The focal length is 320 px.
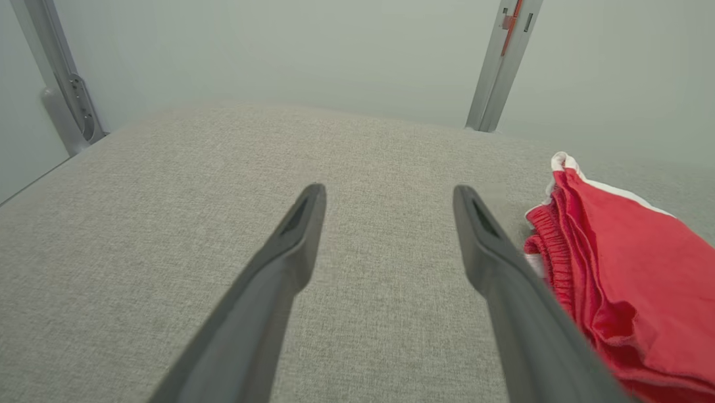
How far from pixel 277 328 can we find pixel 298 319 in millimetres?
142

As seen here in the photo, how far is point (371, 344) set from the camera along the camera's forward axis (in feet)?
0.644

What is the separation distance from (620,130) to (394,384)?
0.829 meters

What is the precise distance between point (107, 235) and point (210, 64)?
24.36 inches

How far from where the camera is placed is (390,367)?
0.189 metres

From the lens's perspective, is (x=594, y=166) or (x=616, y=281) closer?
(x=616, y=281)

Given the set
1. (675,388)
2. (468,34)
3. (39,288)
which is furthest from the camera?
(468,34)

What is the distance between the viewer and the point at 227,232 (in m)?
0.255

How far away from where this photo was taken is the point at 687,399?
15.6cm

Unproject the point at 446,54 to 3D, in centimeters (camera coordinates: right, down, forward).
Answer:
(19.1, -31.2, 65.2)

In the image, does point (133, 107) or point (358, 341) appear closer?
point (358, 341)

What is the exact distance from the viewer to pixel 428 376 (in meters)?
0.185

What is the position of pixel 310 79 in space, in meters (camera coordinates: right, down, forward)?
(-0.108, -0.281, 0.729)

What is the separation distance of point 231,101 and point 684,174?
0.644 m

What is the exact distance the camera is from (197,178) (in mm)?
304

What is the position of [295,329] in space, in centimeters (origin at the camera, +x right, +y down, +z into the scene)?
(-3.7, 7.6, 20.1)

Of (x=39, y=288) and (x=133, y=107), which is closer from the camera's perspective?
(x=39, y=288)

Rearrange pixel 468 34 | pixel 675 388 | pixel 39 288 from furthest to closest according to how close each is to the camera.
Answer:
pixel 468 34 → pixel 39 288 → pixel 675 388

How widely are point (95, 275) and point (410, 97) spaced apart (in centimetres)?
64.6

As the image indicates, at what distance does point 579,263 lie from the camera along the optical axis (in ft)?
0.632

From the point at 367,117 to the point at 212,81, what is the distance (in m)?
0.511

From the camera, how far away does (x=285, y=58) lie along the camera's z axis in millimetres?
707

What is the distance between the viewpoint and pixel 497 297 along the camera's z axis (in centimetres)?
7.5
